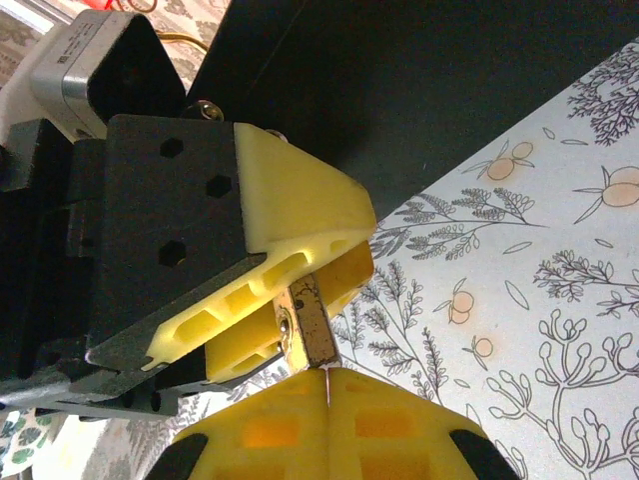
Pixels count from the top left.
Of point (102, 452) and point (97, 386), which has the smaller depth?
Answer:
Point (97, 386)
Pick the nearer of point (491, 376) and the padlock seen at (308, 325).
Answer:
The padlock seen at (308, 325)
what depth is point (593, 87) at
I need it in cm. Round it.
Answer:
15 cm
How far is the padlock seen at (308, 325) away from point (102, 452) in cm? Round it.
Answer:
43 cm
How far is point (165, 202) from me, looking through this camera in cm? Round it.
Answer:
8 cm
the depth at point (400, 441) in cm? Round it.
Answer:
6 cm
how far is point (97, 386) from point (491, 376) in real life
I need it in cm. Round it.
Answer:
12 cm
